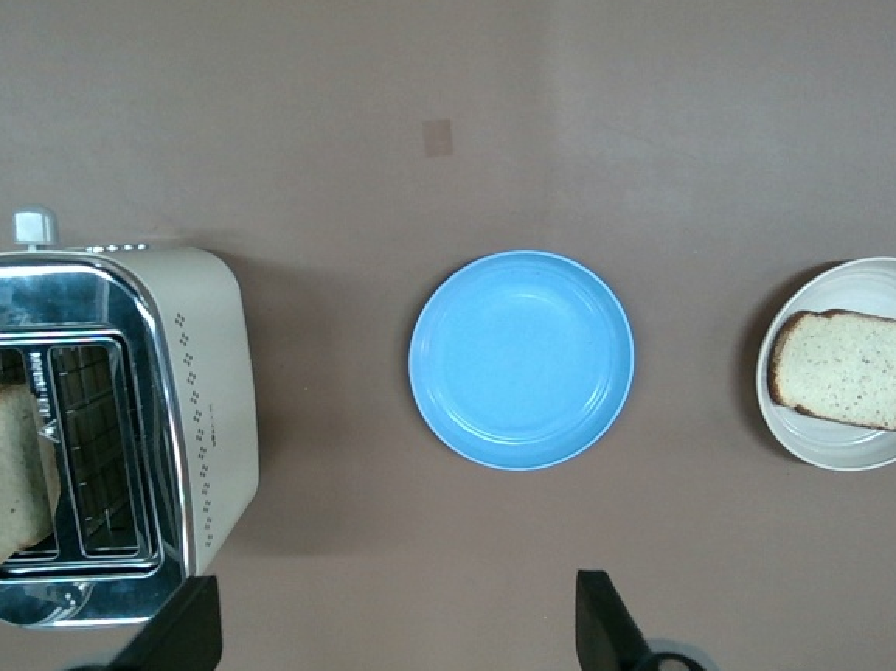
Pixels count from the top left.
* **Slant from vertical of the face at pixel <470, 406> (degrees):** 89
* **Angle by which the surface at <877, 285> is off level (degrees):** 13
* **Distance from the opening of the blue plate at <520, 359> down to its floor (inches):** 0.6
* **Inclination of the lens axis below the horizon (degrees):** 80
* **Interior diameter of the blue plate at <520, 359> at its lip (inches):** 7.3
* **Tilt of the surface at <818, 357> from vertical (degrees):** 90
